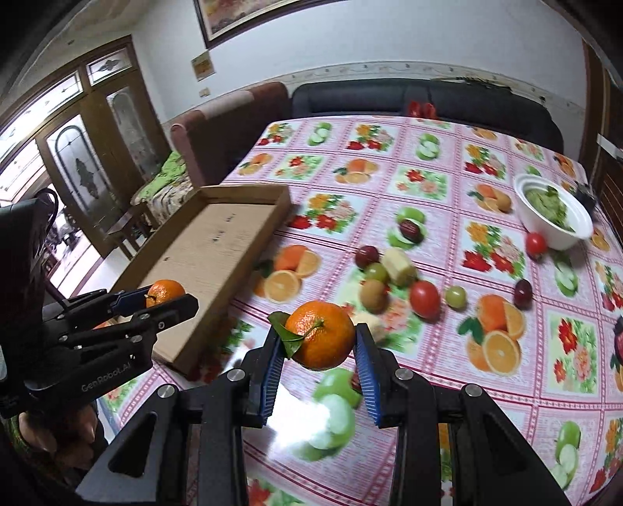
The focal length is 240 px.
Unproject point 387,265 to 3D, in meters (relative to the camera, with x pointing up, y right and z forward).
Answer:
(0.003, 0.072, 0.240)

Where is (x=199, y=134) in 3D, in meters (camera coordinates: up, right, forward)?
(0.761, -0.675, 1.094)

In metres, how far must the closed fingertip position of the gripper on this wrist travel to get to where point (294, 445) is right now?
0.111

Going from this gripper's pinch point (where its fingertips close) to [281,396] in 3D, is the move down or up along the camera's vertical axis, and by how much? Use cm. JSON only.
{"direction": "down", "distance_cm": 7.6}

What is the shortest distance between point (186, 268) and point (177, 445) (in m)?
0.315

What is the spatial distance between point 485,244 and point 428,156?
23.5cm

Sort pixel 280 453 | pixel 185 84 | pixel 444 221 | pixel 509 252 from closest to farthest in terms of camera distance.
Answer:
pixel 280 453 < pixel 509 252 < pixel 444 221 < pixel 185 84

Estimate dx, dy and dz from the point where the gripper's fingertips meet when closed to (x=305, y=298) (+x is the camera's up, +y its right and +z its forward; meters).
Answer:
(0.004, -0.015, 0.127)

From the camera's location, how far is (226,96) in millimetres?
1194

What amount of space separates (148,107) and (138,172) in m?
0.924

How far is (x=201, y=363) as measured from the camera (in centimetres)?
21.8

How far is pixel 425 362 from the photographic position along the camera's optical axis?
0.184 m

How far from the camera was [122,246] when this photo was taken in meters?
1.488

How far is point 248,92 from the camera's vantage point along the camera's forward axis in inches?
50.58

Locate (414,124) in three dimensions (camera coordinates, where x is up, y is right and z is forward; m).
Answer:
(0.321, 0.215, 0.434)

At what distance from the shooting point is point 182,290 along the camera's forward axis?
0.170 metres

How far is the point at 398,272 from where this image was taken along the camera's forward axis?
22.8cm

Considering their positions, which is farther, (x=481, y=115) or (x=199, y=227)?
(x=481, y=115)

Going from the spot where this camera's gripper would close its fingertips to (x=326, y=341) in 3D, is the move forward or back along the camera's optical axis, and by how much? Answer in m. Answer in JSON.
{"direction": "back", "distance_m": 0.026}

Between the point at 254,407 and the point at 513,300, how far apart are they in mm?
265

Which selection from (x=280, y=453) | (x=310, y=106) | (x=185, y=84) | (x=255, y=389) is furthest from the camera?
(x=185, y=84)

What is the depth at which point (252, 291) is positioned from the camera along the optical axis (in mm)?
275

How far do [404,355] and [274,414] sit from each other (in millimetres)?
125

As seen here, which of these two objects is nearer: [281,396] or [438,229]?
[281,396]

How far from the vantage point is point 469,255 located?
0.249 meters

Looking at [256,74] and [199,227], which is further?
[256,74]

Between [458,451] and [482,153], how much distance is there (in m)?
0.523
